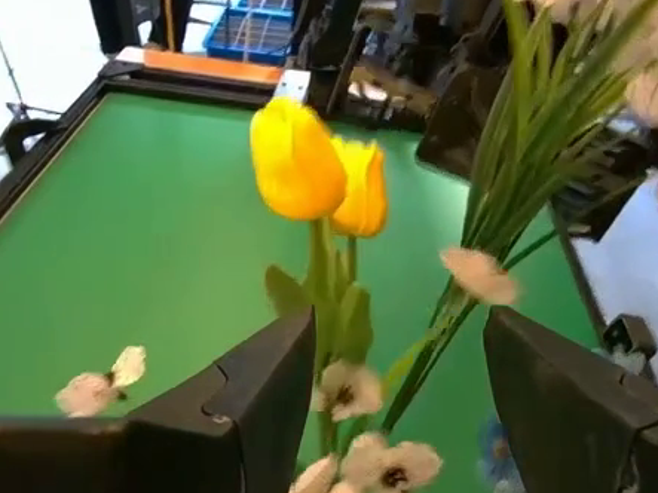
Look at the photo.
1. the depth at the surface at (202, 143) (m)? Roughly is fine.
~0.73 m
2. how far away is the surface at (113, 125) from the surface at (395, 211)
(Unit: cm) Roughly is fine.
~45 cm
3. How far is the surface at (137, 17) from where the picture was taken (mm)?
~2219 mm
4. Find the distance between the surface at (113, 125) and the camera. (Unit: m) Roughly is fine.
~0.74 m
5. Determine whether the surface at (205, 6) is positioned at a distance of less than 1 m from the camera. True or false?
False
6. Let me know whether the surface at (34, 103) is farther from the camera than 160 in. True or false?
False
